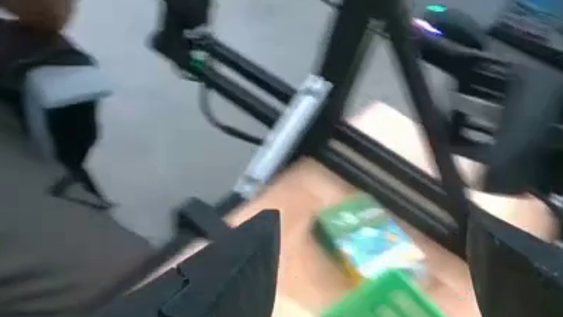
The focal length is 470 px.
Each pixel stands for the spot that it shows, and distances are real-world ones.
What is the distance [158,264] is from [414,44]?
0.312 m

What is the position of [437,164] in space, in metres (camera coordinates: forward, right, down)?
(0.474, 0.163, 0.006)

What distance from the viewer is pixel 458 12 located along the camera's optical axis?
2.482ft

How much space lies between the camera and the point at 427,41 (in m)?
0.753

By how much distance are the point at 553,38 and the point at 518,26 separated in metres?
0.064

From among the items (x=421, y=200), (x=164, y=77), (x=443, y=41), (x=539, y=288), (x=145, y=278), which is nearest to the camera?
(x=539, y=288)

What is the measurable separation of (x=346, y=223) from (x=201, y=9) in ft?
1.107

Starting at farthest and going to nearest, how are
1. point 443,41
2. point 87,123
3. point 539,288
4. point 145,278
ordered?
point 87,123
point 443,41
point 145,278
point 539,288

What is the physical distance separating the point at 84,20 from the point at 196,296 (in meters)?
2.274

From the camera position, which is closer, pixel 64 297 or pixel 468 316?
pixel 468 316

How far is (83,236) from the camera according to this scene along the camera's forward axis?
0.633 metres

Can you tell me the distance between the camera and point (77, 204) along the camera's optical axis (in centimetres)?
67.8

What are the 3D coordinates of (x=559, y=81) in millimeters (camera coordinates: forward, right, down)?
(199, 127, -35)

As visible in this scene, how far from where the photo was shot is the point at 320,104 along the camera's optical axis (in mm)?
521

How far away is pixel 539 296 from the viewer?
7.2 cm

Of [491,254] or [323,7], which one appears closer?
[491,254]

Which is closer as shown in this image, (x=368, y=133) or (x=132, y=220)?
(x=368, y=133)

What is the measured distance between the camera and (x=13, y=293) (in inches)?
23.12

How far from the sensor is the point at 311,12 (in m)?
2.610

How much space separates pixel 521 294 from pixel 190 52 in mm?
613

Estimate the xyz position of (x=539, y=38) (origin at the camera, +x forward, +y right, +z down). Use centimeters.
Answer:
(76.6, 45.0, -21.0)

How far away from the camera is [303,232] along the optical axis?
49.4 cm

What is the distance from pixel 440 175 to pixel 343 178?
0.404 feet
